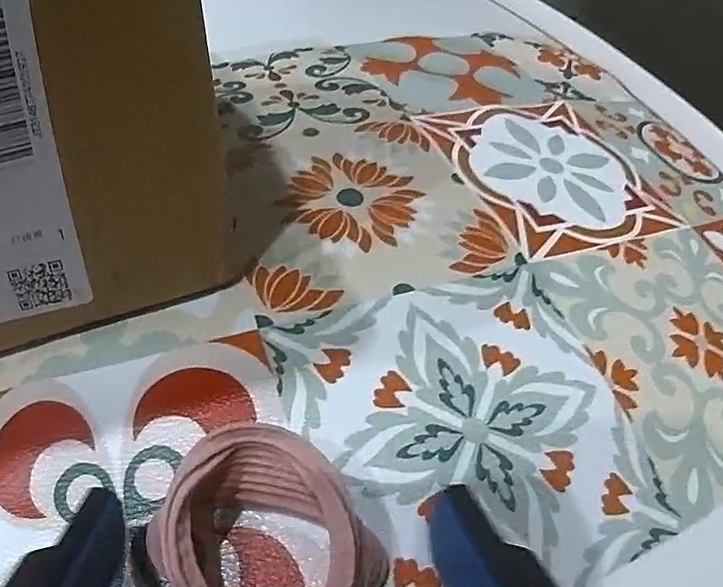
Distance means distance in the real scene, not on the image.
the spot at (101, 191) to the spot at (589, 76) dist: 28 cm
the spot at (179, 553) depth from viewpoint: 10 cm
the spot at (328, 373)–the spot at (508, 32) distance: 29 cm
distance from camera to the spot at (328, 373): 15 cm
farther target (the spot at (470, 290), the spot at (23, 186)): the spot at (470, 290)
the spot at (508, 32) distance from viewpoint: 33 cm
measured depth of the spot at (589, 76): 30 cm
